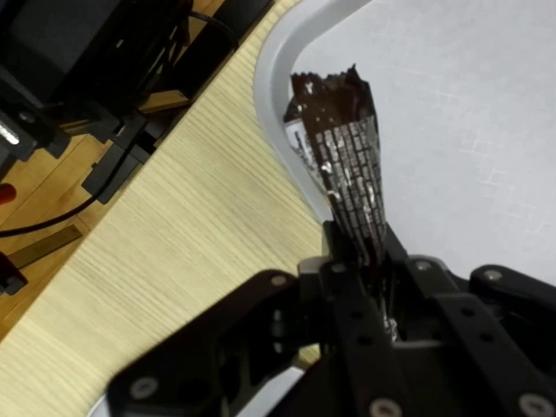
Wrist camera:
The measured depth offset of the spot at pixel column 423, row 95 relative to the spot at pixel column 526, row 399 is 19.0 cm.
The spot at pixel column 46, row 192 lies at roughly 110.5 cm from the camera.
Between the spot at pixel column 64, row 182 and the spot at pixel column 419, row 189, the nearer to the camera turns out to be the spot at pixel column 419, row 189.
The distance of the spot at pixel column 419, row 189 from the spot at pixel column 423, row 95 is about 5.9 cm.
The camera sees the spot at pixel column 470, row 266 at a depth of 28.7 cm.
